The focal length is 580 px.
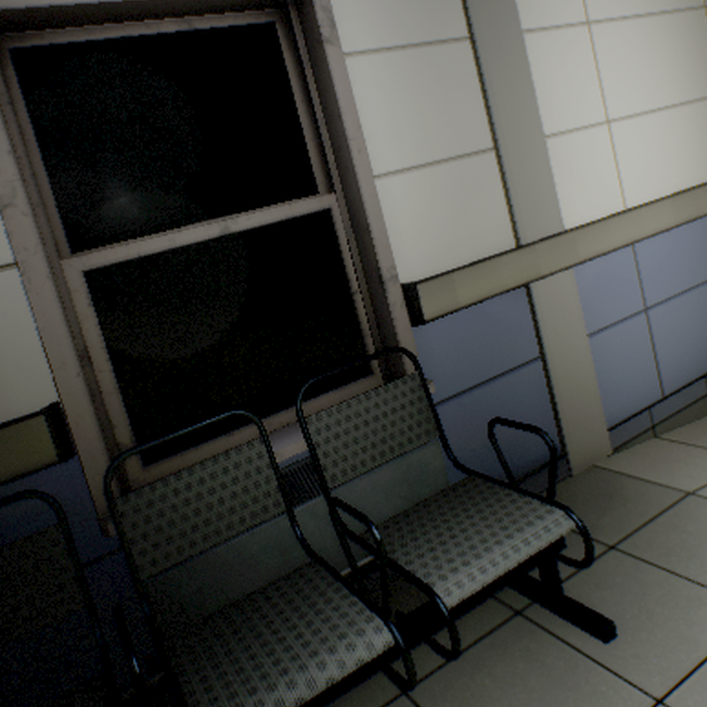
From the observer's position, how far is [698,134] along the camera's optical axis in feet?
11.2

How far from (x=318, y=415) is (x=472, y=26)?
1.83m

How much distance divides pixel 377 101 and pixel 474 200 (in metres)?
0.63

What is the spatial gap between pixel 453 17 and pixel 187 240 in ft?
5.10

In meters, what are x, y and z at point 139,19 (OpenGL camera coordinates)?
(-0.78, 1.22, -1.96)

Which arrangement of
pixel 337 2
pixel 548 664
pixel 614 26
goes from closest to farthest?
pixel 548 664, pixel 337 2, pixel 614 26

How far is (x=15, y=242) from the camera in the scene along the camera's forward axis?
1.69 m

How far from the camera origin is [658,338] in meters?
3.33

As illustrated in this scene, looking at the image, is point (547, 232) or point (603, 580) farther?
point (547, 232)

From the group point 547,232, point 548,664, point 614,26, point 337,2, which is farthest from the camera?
point 614,26

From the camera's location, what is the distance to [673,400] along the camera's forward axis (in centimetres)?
339

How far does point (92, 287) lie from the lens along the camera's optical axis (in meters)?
1.95

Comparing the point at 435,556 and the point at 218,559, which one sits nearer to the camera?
the point at 435,556

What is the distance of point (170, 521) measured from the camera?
1.83m

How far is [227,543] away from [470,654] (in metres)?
0.87

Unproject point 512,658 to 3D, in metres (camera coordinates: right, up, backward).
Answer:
(0.49, -0.95, -2.02)

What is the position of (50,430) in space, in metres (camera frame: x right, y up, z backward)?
(-0.95, -0.23, -1.77)

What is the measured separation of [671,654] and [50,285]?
218cm

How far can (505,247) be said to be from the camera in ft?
8.98

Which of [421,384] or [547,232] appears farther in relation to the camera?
[547,232]

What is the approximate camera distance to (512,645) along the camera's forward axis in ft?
6.80

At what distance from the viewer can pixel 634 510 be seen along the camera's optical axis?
8.64ft

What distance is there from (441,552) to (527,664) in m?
0.50
